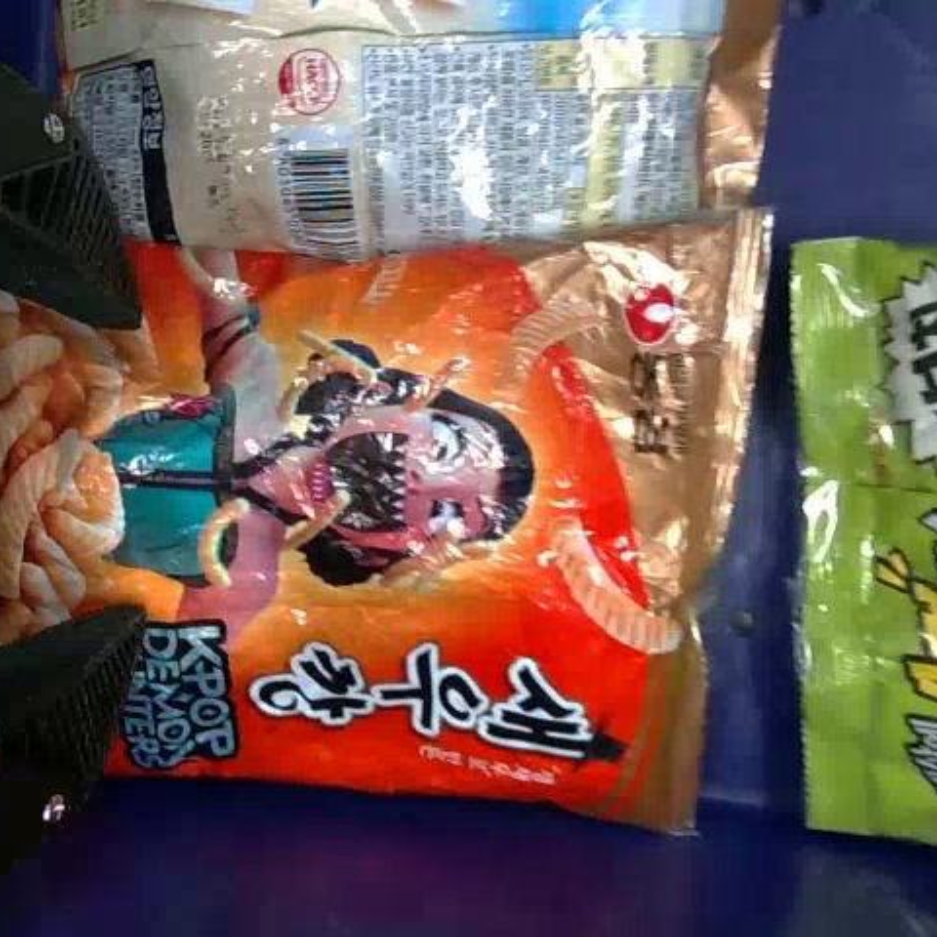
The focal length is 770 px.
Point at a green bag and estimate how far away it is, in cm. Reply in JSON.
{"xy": [916, 547], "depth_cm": 19.8}
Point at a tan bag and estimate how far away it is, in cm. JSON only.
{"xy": [455, 149], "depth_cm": 18.7}
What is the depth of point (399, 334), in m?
0.18
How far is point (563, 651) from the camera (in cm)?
19.6
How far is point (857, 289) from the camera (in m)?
0.20
